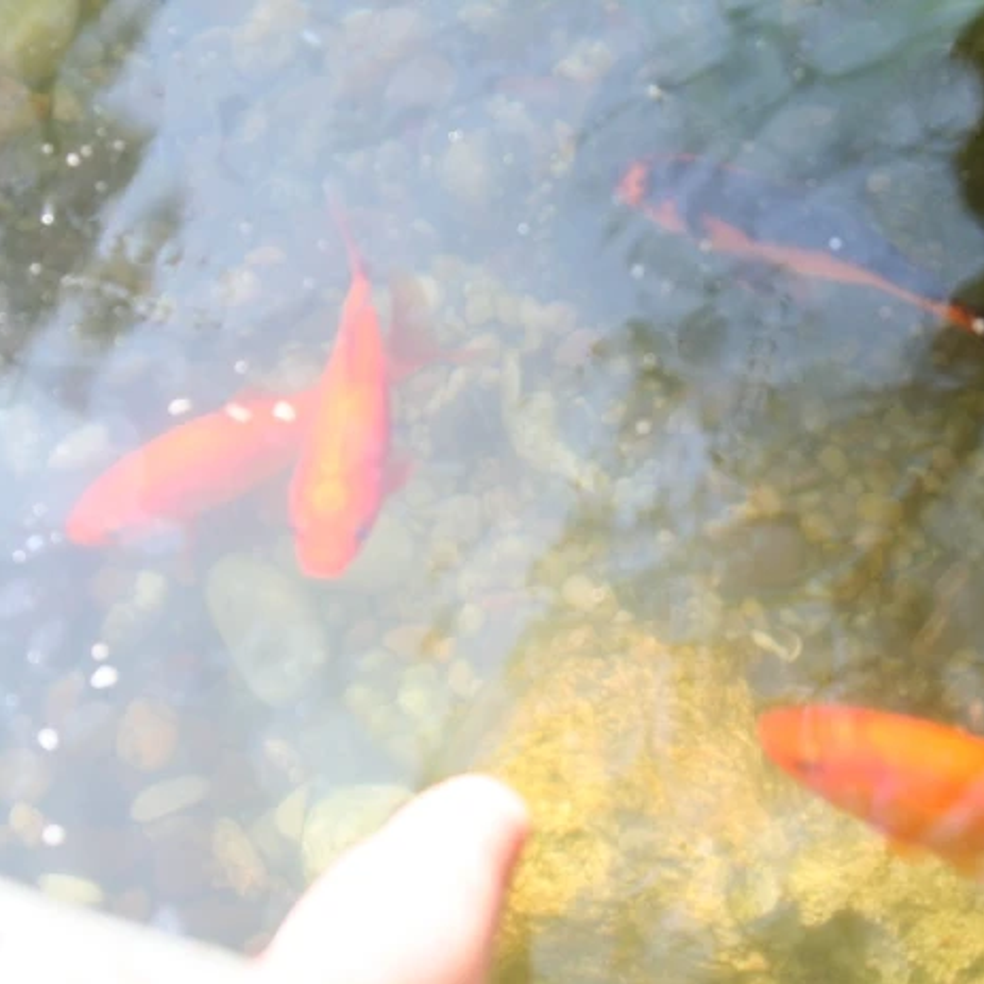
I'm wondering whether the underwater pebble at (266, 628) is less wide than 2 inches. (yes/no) Yes
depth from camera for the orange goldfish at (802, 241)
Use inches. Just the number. 24.9
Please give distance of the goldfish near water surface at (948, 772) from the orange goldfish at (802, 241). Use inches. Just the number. 6.7
